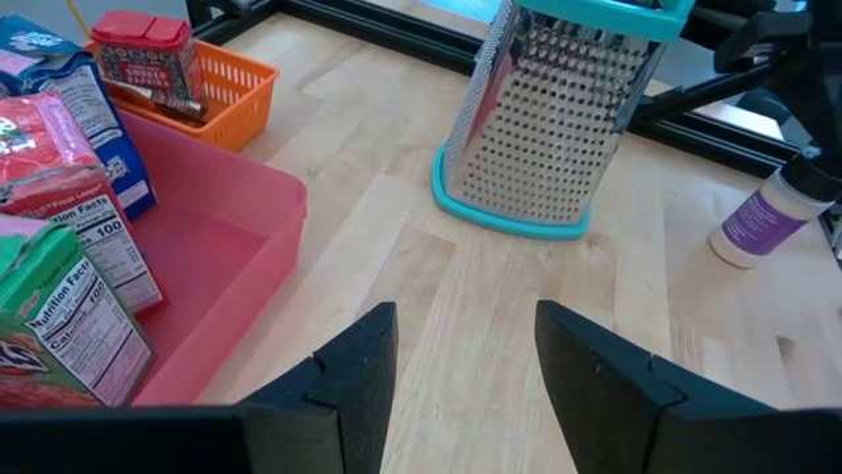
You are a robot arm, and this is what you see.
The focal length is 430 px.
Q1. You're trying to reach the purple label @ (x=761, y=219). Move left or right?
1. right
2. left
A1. 1

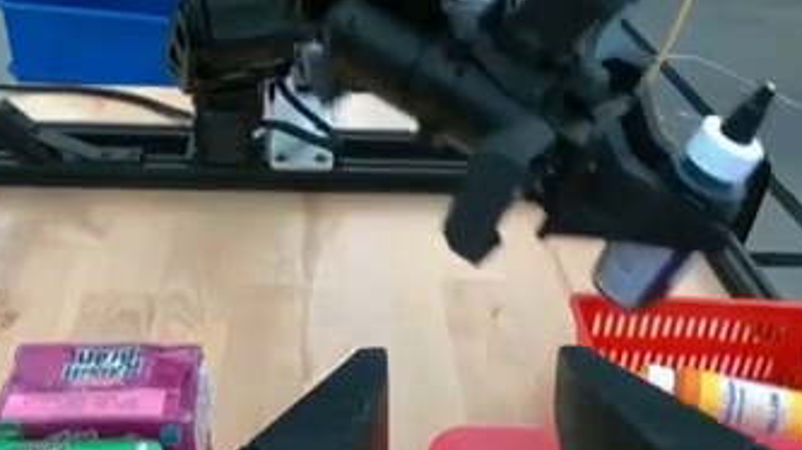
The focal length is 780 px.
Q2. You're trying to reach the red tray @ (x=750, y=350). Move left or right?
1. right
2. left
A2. 1

